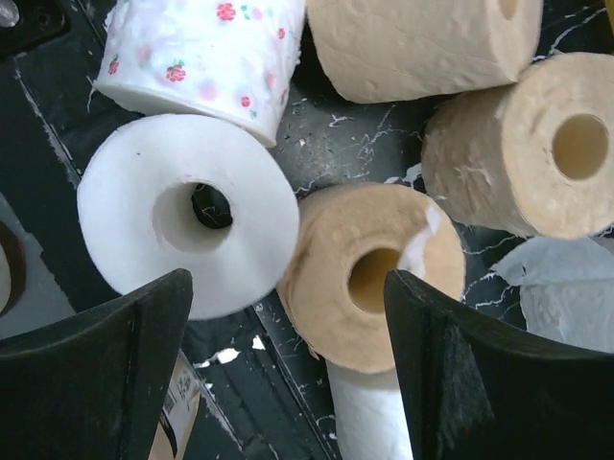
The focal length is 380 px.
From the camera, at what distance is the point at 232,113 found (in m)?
0.20

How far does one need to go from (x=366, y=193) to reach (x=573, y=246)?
7.32 inches

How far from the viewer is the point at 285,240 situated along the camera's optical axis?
20.0cm

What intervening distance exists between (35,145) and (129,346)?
25.9 centimetres

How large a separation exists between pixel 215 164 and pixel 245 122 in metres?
0.04

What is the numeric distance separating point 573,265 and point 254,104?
267 millimetres

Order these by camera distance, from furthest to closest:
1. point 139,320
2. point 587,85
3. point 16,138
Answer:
point 16,138
point 587,85
point 139,320

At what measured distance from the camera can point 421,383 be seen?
10.4 centimetres

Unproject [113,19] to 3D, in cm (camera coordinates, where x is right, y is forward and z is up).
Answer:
(-10.5, 20.2, 11.6)

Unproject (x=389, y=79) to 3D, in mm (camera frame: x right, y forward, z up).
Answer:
(51, 235, 97)

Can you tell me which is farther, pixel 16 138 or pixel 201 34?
pixel 16 138

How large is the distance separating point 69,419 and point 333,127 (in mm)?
276

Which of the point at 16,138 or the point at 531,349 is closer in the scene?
the point at 531,349

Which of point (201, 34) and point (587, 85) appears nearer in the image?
point (201, 34)

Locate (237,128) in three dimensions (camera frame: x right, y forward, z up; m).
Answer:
(-0.035, 0.187, 0.052)

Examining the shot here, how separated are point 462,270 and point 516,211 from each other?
51 mm

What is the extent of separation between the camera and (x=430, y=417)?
0.10 metres

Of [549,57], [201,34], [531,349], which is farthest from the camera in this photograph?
[549,57]

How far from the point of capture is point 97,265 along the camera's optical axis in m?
0.19

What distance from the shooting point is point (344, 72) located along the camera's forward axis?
0.798ft

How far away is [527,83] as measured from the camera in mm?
218

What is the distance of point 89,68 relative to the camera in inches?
10.94

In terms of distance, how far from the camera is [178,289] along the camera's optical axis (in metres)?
0.13
